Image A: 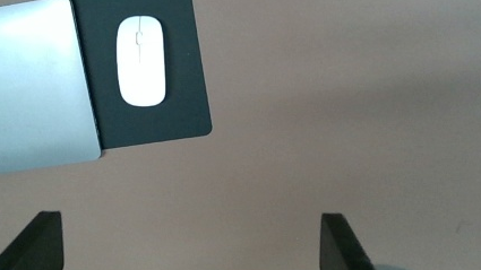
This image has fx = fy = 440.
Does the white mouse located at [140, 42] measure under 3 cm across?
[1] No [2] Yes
[1] No
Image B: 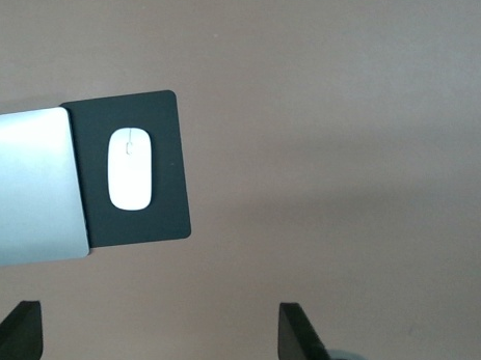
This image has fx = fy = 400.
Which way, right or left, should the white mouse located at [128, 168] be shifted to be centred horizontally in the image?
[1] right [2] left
[1] right
